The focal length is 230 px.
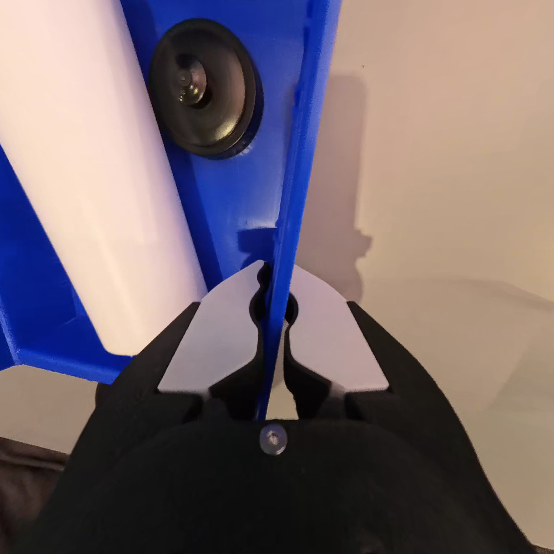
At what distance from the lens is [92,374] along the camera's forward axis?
0.179m

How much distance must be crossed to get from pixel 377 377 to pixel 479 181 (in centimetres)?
15.4

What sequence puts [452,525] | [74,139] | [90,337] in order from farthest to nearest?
[90,337], [74,139], [452,525]

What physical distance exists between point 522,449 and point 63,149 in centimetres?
40.9

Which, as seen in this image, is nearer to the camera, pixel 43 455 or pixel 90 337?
pixel 90 337

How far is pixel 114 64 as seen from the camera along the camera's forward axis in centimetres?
10.8

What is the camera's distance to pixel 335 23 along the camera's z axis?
0.064 metres

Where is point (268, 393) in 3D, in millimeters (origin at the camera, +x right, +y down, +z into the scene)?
(-4, 59, 117)

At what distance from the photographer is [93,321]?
15.2cm

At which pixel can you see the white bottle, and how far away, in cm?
(90,179), 11.4 cm

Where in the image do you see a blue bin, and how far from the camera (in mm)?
(302, 135), 72 mm

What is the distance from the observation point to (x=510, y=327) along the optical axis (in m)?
0.176

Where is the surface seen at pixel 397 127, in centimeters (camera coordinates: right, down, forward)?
(7.4, -9.1, 14.2)

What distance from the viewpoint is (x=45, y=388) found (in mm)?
278

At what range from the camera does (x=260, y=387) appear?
0.080 metres

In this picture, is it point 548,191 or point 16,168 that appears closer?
point 16,168

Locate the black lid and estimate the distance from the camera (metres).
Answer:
(204, 95), 0.121 metres

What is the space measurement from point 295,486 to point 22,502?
57.0cm

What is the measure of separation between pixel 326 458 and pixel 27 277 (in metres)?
0.246

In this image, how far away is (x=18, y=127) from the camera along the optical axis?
104 millimetres
